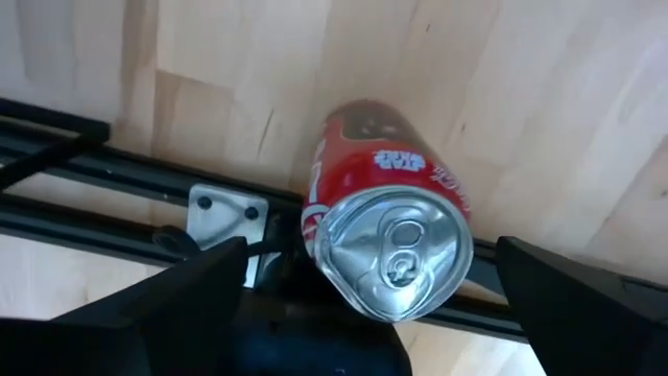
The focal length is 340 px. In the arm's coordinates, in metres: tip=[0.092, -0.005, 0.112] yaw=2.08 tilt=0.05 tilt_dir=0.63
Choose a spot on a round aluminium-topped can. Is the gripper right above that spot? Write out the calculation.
Round aluminium-topped can: at (386, 231)
Going straight down, the gripper lands at: (368, 250)
Error right in the image ≈ 0.005 m
Error up in the image ≈ 0.010 m
Image right, in the arm's axes = (cos(yaw), sin(yaw)) = (cos(2.08), sin(2.08)) = (-0.487, 0.873)
Image up, in the arm's axes = (-sin(yaw), cos(yaw)) = (-0.873, -0.487)
Move = error right × image right + error up × image up = 0.005 × (-0.487, 0.873) + 0.010 × (-0.873, -0.487) = (-0.011, -0.001) m
Target = tip + move = (0.092, -0.005) + (-0.011, -0.001) = (0.081, -0.006) m
Length of the move = √((-0.011)² + (-0.001)²) = 0.011 m
Lined up (within 0.02 m)? 0.011 < 0.02, so yes
